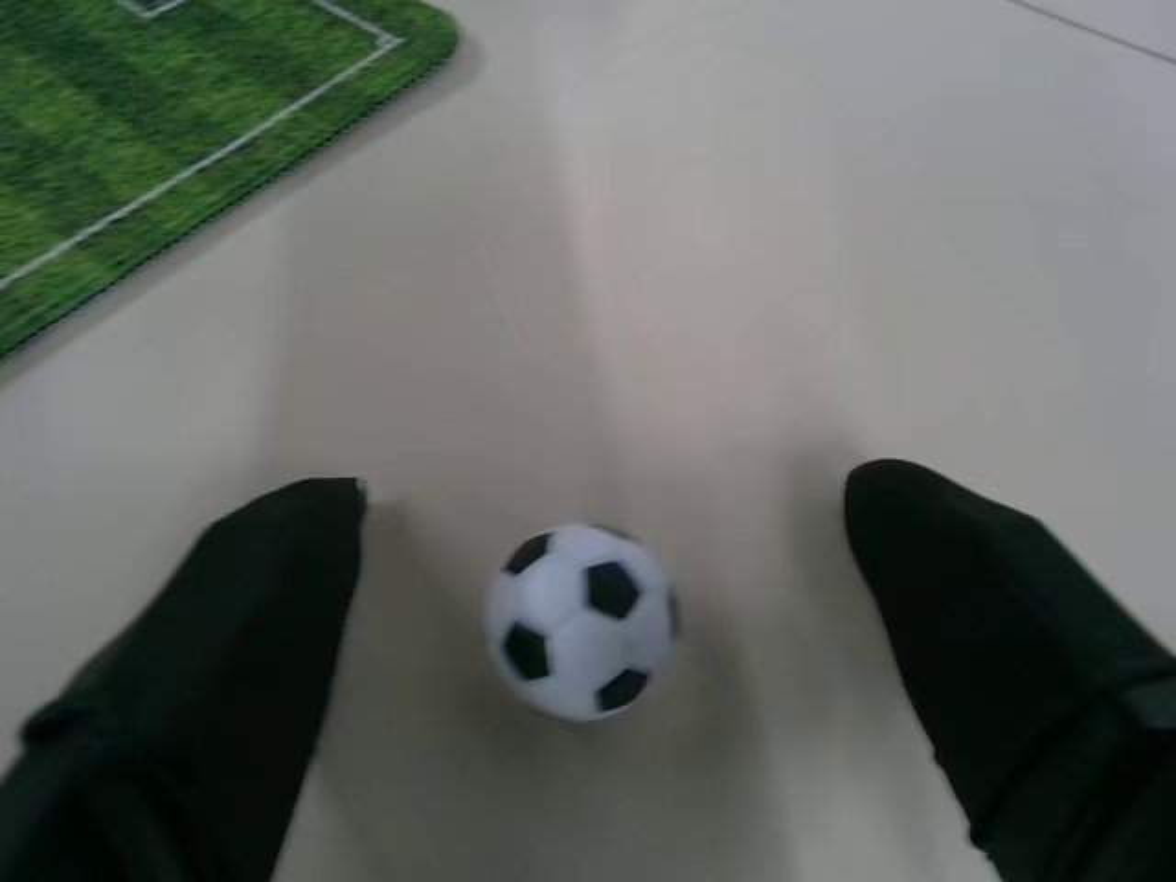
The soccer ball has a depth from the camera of 7.9 cm.
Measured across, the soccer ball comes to 2.1 cm.
